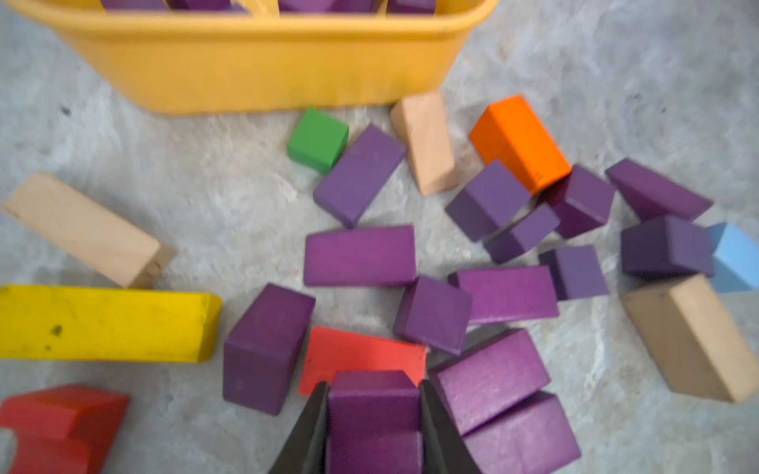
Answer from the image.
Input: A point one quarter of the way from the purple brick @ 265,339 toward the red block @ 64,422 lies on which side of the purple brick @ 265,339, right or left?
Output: left
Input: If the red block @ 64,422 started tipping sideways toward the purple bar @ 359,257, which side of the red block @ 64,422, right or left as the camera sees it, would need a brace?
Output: right
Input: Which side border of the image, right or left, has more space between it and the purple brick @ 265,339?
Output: right
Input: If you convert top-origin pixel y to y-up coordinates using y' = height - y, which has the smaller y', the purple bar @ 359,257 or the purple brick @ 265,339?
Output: the purple brick
